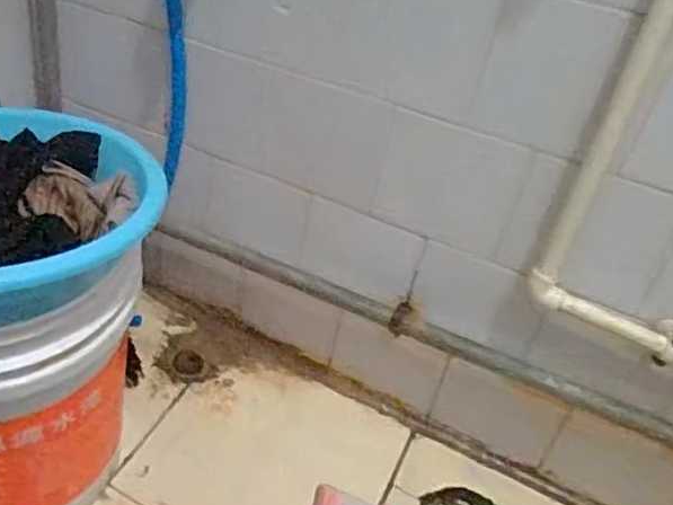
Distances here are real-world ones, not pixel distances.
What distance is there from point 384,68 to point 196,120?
10.15 inches

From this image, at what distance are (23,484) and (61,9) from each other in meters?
0.571

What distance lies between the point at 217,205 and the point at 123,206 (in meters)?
0.293

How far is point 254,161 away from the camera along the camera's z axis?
2.844 feet

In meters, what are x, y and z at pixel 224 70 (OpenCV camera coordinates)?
(-0.135, -0.220, 0.813)

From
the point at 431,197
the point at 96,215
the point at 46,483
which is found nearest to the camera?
the point at 96,215

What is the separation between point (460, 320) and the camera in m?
0.877

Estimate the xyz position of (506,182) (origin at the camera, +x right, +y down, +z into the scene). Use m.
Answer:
(0.176, -0.076, 0.757)

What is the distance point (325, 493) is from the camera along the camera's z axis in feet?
1.164

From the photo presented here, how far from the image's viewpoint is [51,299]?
0.563 m

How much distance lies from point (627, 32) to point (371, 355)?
0.533 m

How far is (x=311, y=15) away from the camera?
2.441 ft

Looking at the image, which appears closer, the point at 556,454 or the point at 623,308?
the point at 623,308

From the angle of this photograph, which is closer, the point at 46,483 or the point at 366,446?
the point at 46,483

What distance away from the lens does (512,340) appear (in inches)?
33.97

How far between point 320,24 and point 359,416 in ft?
1.751

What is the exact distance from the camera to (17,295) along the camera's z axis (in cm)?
55.0

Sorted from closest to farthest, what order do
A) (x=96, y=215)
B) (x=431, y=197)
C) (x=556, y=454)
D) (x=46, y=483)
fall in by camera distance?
(x=96, y=215), (x=46, y=483), (x=431, y=197), (x=556, y=454)

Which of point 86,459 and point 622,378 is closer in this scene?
point 86,459

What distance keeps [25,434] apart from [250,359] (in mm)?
422

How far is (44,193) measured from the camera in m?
0.605

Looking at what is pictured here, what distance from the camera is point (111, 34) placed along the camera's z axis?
835mm

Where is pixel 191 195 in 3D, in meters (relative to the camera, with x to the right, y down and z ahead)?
(-0.199, -0.078, 0.920)
